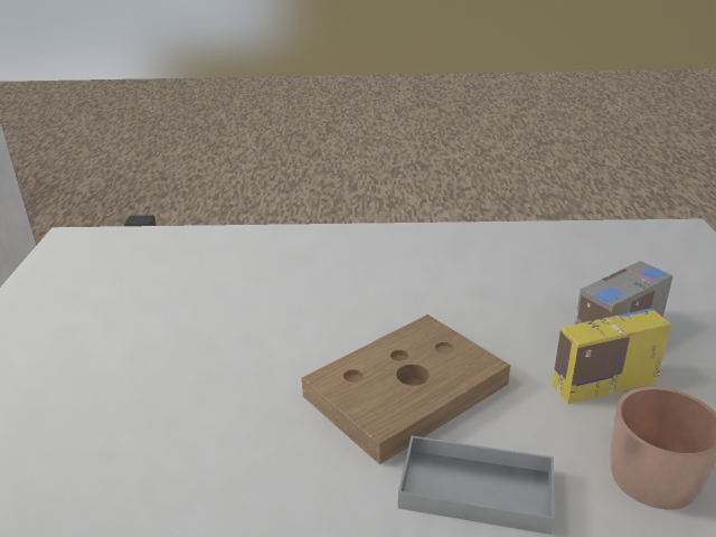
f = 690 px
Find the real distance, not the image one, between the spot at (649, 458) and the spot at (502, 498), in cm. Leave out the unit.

14

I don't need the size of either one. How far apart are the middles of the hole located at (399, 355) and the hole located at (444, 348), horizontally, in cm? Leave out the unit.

6

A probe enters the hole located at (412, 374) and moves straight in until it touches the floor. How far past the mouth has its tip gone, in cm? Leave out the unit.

2

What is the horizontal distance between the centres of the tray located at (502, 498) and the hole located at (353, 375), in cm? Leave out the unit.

18

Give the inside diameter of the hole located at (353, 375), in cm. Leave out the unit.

2

